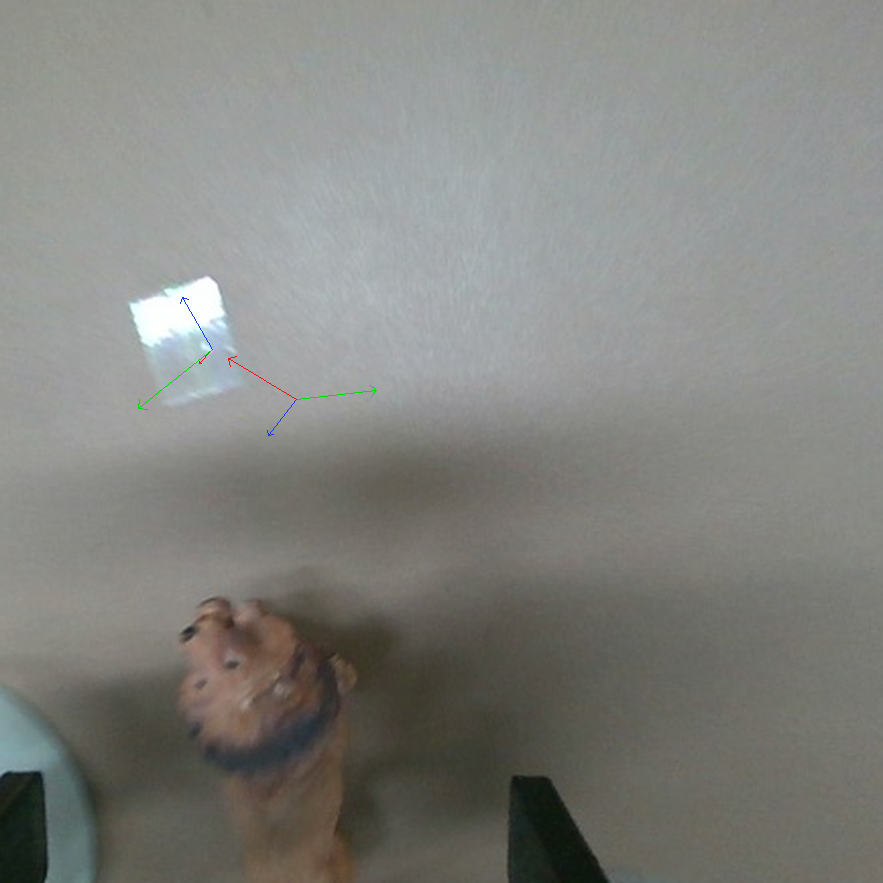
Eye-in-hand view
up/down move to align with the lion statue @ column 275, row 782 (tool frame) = Up by 0.1 cm
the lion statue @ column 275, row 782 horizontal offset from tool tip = Left by 0.1 cm
